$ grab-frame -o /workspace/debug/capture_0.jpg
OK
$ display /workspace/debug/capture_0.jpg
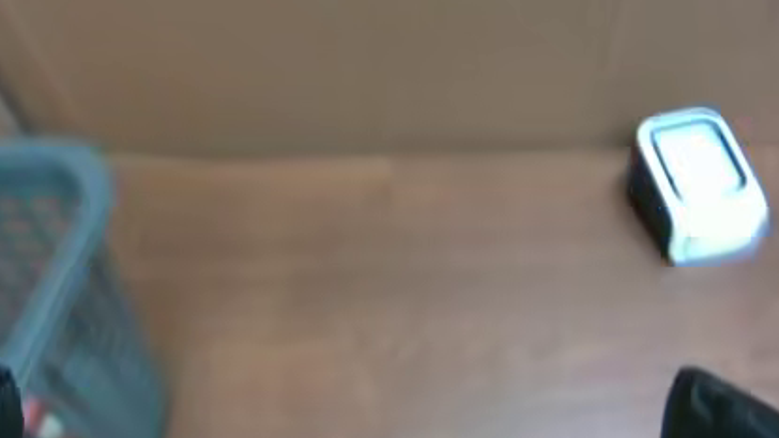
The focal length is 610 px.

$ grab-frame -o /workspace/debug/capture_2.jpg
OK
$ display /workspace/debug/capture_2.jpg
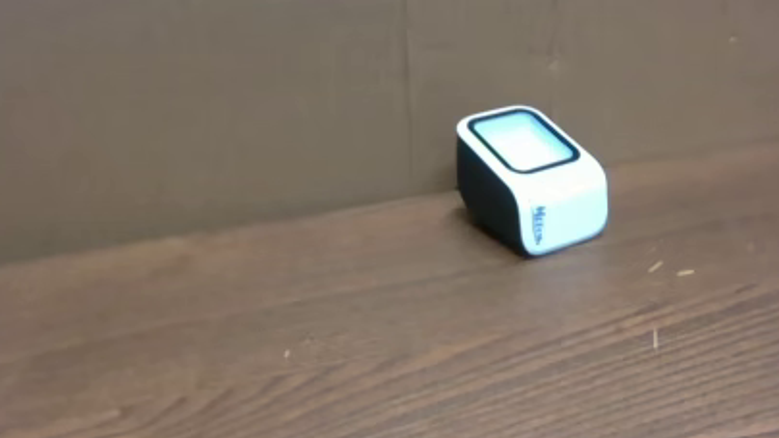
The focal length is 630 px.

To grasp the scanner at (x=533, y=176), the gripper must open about 113 mm.
